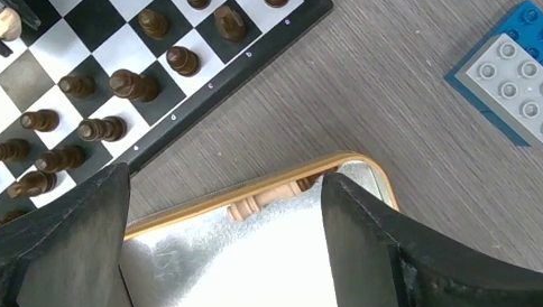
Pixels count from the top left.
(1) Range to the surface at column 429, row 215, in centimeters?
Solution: The depth is 32.8 centimeters.
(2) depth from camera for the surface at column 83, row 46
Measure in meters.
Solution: Roughly 0.309 meters.
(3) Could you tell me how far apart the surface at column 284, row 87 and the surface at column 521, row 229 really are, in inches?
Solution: My estimate is 7.0 inches.
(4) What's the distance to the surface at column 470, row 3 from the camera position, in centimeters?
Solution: Approximately 31.9 centimeters.
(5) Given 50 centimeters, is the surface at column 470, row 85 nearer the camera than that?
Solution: yes
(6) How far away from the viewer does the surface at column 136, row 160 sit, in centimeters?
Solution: Roughly 31.3 centimeters from the viewpoint.
